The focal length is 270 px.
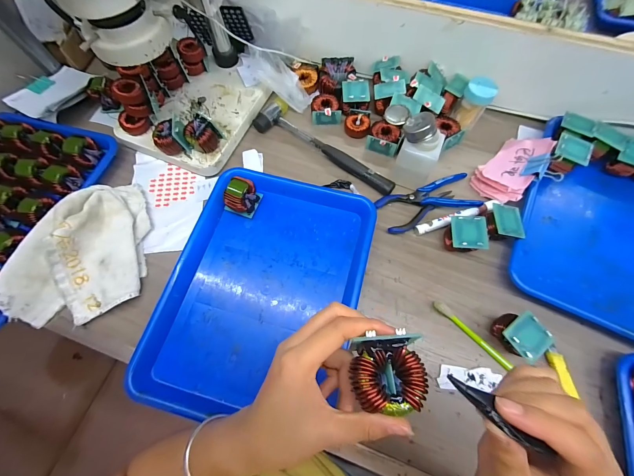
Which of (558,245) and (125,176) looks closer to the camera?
(558,245)

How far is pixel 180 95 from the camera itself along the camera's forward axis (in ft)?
1.608

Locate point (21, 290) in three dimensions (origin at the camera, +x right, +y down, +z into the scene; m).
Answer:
(-0.392, 0.069, 0.363)

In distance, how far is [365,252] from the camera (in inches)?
14.83

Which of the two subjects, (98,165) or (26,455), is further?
(26,455)

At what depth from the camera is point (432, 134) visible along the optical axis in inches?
14.22

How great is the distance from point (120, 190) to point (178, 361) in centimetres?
28.3

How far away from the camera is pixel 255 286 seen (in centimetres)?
39.0

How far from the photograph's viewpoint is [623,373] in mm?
323

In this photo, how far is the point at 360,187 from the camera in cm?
44.6

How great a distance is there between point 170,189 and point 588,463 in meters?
0.526

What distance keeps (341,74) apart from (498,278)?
1.407 feet

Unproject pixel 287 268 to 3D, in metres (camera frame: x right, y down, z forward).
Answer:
(-0.042, 0.045, 0.397)

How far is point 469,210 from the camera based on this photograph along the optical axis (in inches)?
16.37

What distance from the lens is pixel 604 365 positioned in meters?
0.349

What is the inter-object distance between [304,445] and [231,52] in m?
0.594

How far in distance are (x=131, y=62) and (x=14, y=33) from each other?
35.1 centimetres

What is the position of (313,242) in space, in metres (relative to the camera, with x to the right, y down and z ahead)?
(-0.005, 0.008, 0.411)

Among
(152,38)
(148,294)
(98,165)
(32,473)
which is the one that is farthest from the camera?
(32,473)

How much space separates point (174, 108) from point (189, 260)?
282mm

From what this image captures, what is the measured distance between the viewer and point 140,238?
1.343ft

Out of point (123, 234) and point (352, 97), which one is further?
point (352, 97)

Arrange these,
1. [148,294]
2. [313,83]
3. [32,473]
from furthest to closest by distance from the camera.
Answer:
[32,473] > [313,83] > [148,294]
